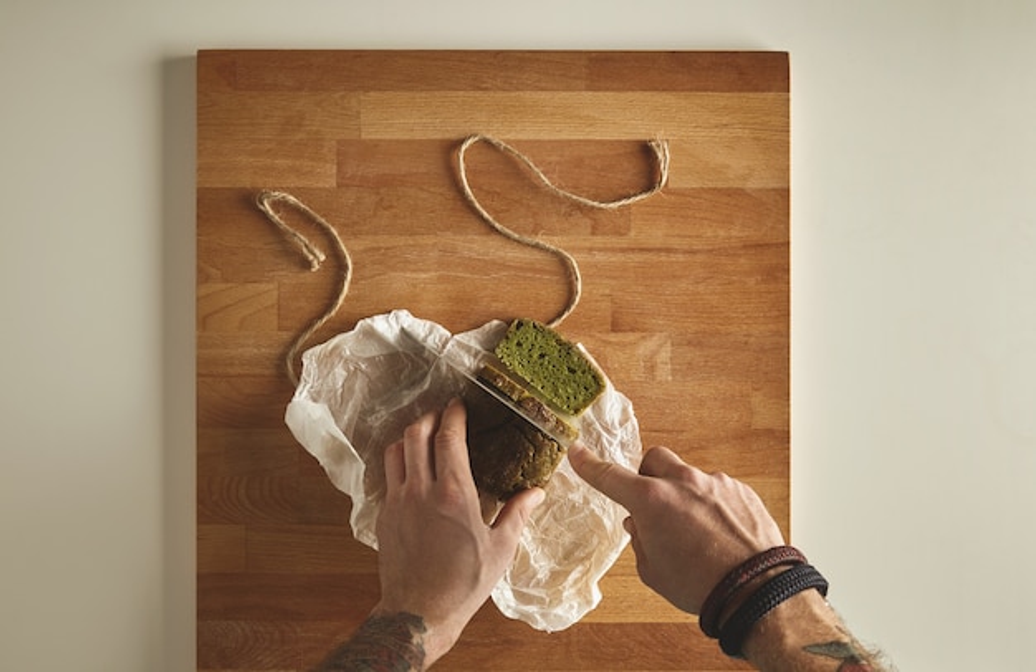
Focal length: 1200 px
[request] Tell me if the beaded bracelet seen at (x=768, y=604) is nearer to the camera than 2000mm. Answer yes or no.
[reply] Yes
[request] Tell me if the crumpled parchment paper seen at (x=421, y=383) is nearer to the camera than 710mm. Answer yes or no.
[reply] No
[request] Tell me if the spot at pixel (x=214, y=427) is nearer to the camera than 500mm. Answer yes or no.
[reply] No
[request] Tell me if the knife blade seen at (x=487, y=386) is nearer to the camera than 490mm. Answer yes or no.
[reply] No
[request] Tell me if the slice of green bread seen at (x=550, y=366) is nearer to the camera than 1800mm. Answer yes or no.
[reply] Yes
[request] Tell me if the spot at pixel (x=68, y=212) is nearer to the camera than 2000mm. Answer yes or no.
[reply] Yes
